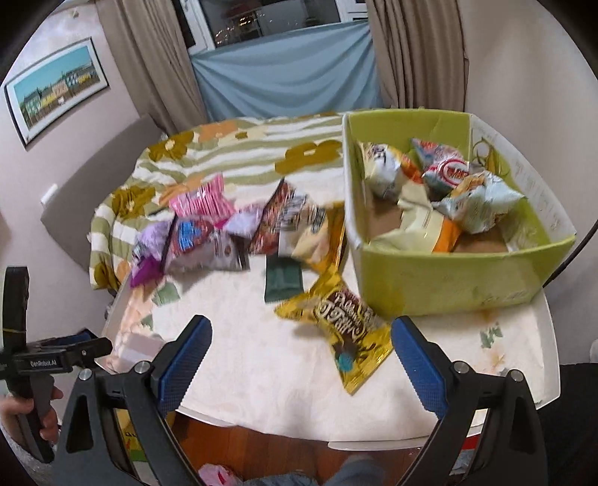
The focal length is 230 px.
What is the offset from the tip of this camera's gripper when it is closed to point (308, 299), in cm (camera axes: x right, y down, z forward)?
(0.7, 0.8, 9.2)

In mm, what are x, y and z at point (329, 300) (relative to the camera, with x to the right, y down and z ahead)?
(28, 43, 211)

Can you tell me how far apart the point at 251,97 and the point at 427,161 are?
1.479m

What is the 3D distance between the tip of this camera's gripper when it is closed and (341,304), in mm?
88

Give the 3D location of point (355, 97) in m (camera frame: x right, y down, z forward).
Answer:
(0.378, -1.049, 1.243)

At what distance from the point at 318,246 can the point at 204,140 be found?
120.7 centimetres

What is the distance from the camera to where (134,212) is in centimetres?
85.5

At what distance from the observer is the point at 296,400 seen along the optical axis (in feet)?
0.659

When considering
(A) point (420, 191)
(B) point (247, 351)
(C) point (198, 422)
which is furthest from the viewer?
(C) point (198, 422)

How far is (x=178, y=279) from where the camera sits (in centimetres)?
34.8

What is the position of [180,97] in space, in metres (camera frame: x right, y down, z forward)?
(-0.794, -1.050, 1.108)

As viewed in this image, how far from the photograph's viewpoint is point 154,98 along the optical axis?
3.543 ft

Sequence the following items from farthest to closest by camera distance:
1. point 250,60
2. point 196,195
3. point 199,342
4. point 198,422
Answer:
point 250,60 > point 198,422 > point 196,195 > point 199,342

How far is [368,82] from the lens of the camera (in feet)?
3.736

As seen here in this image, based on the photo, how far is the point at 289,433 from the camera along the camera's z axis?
17.7 cm

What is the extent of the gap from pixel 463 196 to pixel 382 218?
132 mm

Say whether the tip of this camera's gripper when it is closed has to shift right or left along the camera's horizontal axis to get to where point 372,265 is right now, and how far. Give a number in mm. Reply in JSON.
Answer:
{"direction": "right", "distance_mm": 52}

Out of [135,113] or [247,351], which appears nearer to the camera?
[247,351]

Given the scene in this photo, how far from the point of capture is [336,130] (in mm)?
898

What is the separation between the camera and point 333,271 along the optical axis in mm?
251

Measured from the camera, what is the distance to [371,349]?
205 millimetres

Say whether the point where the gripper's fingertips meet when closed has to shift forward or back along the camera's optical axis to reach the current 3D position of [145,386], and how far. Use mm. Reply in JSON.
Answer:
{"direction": "back", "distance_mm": 74}

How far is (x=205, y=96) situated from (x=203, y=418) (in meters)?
1.821

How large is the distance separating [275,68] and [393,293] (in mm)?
1590

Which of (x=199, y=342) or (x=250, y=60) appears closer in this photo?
(x=199, y=342)

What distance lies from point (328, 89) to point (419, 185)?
1.361 m

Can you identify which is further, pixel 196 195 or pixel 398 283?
pixel 196 195
